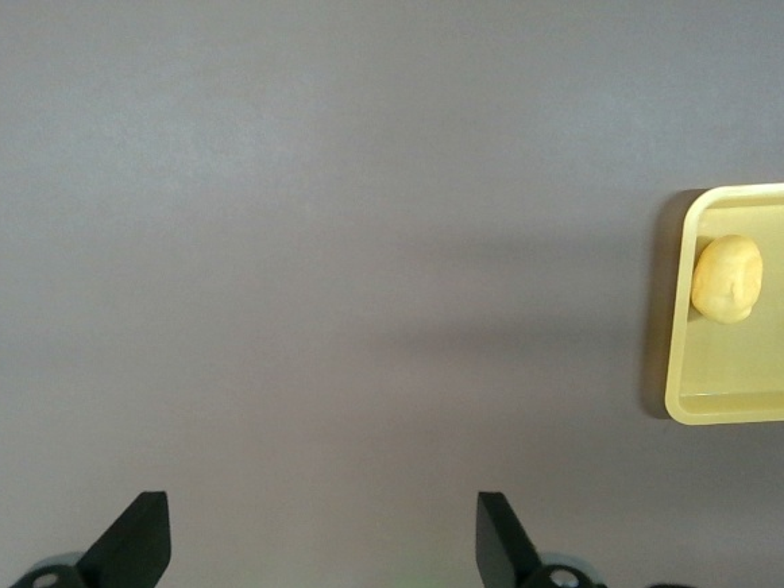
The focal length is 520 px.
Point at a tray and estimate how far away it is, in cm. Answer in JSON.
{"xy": [725, 370], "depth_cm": 58.7}
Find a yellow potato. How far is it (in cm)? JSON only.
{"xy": [728, 273], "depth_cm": 50.8}
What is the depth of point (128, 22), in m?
0.505
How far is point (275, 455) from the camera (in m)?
0.620
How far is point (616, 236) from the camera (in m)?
0.551
